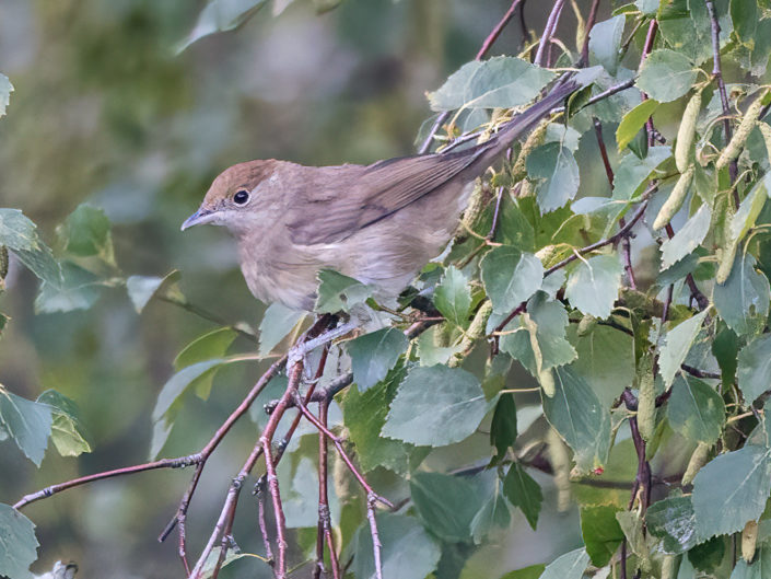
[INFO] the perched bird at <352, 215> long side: 0.145 m
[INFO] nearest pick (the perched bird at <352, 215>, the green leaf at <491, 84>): the green leaf
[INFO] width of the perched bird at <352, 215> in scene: 0.048 m
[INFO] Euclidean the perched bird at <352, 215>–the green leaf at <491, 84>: 0.113 m
